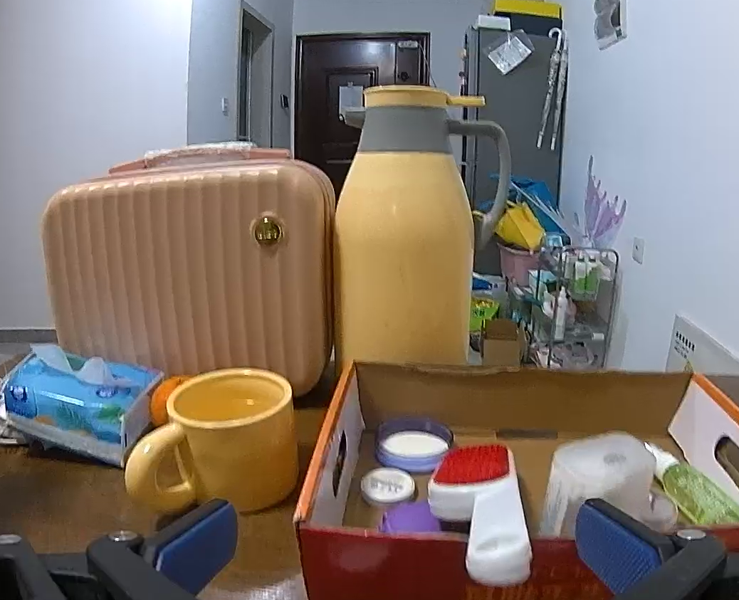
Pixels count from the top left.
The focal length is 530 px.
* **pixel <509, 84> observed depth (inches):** 110.1
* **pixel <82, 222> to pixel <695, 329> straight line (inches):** 57.8
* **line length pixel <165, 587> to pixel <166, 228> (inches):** 17.7
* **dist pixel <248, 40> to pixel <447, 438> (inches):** 155.2
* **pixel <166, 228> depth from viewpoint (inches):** 18.7
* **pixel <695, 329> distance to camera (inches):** 51.4
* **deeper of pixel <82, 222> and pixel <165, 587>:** pixel <82, 222>
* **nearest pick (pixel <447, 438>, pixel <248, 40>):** pixel <447, 438>
